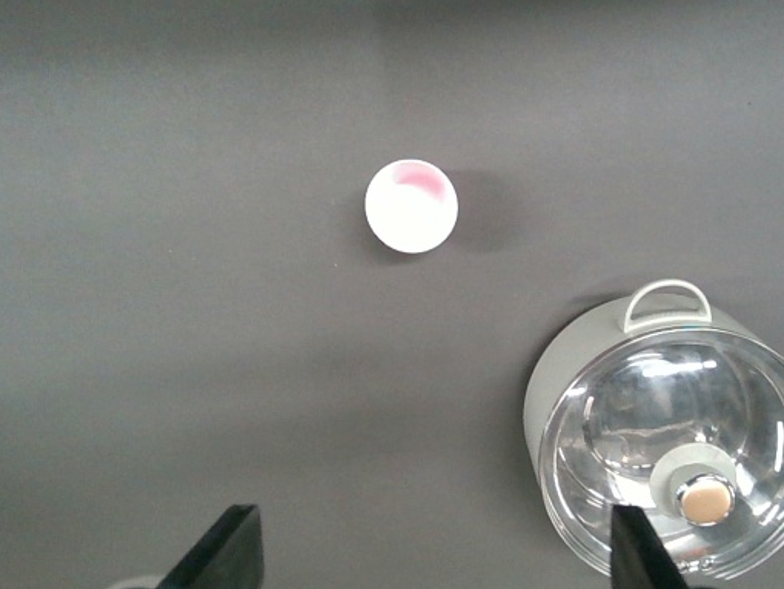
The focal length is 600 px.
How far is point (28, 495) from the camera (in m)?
0.65
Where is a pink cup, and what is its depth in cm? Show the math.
Location: (411, 205)
Opposite edges: (365, 206), (457, 206)
Size in the image = 457 - 365 = 92 px
Physical size ~ 8.1 cm
Distance from the camera = focal length * physical size / size in the image = 600 * 8.1 / 92 = 52.8 cm
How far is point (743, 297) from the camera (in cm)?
59.1
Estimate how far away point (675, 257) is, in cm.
58.3
